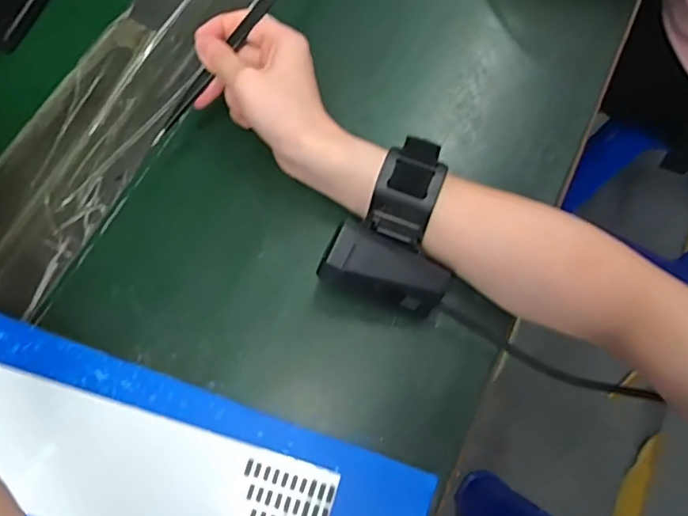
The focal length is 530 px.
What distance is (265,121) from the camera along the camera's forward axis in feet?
0.994

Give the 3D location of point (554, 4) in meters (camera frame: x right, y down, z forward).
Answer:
(0.160, -0.193, 0.403)

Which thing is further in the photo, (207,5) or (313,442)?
(207,5)

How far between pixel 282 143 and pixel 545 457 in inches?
35.98

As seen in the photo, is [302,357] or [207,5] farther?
[207,5]

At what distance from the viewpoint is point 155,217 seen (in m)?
0.344

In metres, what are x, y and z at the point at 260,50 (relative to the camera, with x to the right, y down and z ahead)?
(-0.051, -0.127, 0.326)

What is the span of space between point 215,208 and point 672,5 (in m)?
0.541

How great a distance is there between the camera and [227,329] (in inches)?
12.76

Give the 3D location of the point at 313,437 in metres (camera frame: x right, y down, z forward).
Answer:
(-0.017, 0.101, 0.299)

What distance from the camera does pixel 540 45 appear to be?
397 mm

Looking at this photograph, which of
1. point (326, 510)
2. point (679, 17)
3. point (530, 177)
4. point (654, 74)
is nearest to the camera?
point (326, 510)

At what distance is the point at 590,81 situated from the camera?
1.268ft

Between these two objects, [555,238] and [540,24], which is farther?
[540,24]

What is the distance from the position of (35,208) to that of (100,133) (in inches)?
2.54

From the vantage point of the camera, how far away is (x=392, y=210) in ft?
1.009

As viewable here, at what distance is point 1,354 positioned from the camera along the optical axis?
0.990ft

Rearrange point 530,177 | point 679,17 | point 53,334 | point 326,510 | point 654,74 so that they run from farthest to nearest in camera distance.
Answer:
point 654,74 > point 679,17 > point 530,177 > point 53,334 > point 326,510

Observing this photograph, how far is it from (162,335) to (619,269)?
26.3cm

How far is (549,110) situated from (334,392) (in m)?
0.247

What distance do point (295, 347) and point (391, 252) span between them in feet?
0.271

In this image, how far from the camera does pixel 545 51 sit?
39.4cm

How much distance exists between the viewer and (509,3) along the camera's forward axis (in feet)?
1.355
